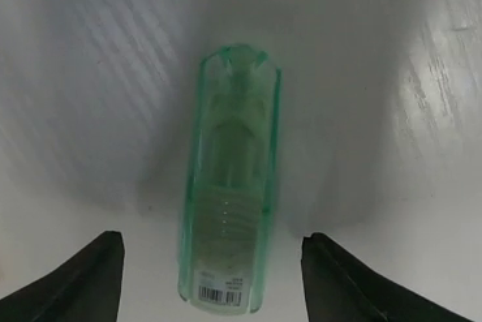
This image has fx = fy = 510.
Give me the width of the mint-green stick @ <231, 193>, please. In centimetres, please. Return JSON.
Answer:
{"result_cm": 2.4}
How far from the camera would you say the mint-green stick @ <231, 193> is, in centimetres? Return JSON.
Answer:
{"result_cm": 13.8}
